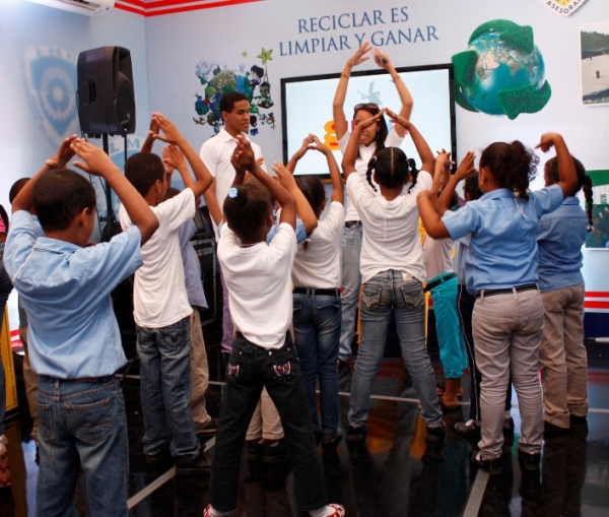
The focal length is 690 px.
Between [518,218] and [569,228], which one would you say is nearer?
[518,218]

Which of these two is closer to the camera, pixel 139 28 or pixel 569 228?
pixel 569 228

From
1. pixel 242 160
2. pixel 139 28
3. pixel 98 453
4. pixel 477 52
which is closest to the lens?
pixel 98 453

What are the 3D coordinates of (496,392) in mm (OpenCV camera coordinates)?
(814, 567, 2906)

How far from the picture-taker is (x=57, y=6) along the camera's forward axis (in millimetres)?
5547

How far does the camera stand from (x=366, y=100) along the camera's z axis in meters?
5.90

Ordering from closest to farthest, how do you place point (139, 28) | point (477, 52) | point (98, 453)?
point (98, 453) → point (477, 52) → point (139, 28)

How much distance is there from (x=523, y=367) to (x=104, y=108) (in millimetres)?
3767

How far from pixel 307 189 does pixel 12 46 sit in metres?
3.37

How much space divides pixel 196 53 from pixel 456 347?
411 centimetres

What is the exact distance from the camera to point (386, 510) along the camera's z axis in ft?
8.88

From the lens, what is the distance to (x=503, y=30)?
5480mm

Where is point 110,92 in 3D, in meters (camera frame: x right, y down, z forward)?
(-1.49, -1.27, 5.27)

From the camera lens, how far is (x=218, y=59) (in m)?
6.43

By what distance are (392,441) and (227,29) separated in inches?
172

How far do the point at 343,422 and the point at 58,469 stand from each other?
6.37ft

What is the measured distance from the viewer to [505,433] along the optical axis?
346 cm

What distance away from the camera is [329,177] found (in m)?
5.95

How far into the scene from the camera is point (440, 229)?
277 cm

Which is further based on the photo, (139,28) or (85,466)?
(139,28)

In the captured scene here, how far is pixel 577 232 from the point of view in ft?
11.0

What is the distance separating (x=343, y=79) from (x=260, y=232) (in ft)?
5.08

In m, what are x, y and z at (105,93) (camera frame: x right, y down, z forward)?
(-1.53, -1.26, 5.26)
